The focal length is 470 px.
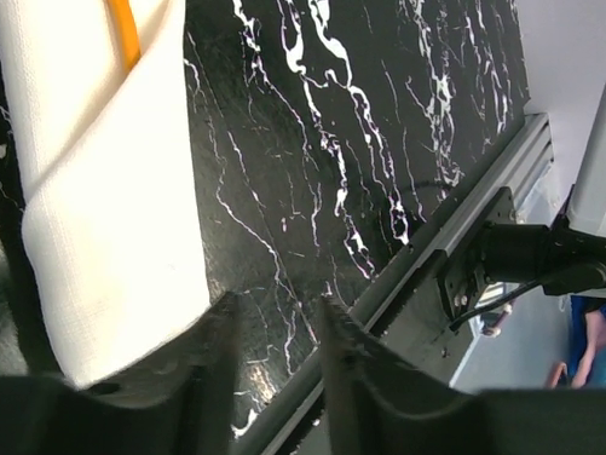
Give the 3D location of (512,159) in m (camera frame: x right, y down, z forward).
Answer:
(0.266, -0.086, 0.608)

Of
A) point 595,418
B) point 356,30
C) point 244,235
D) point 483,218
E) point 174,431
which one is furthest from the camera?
point 483,218

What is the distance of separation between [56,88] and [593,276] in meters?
0.43

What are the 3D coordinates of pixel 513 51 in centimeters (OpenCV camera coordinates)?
(26.5, -22.1, 60.5)

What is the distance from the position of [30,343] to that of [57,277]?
4.1 cm

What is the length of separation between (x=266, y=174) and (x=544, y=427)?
0.868 ft

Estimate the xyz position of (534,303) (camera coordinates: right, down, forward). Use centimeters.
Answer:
(32.8, 10.8, 67.3)

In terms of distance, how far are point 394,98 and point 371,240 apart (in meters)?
0.12

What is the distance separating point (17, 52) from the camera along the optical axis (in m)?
0.16

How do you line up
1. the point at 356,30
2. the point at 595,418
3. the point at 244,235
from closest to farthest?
the point at 595,418, the point at 244,235, the point at 356,30

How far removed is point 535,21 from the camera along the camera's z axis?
2.136ft

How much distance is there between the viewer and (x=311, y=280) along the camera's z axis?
0.32 meters

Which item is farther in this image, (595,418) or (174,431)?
(174,431)

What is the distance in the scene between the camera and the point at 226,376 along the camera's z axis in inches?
3.99

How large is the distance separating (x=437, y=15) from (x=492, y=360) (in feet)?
1.27

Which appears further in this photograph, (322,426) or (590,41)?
(590,41)

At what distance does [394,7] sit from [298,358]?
295 millimetres

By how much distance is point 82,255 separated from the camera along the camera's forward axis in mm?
176

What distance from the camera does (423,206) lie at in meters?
0.44

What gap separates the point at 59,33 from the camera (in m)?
0.17

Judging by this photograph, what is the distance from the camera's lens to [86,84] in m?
0.18

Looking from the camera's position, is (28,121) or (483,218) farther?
(483,218)

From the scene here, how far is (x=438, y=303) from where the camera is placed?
457mm
